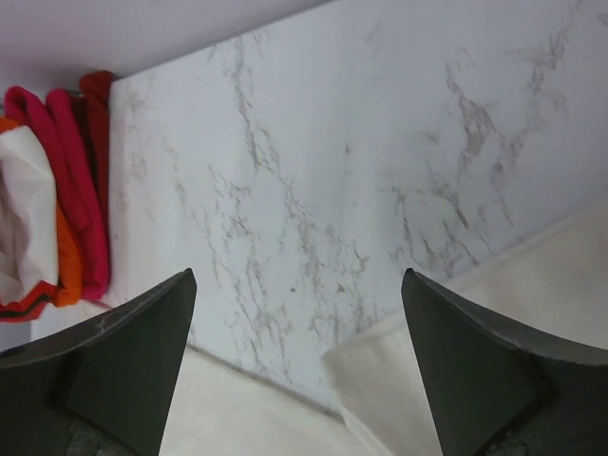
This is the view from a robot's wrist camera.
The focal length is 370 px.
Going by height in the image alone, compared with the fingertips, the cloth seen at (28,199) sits higher.
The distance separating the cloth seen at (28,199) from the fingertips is 0.33 m.
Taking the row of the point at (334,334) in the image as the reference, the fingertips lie above it.
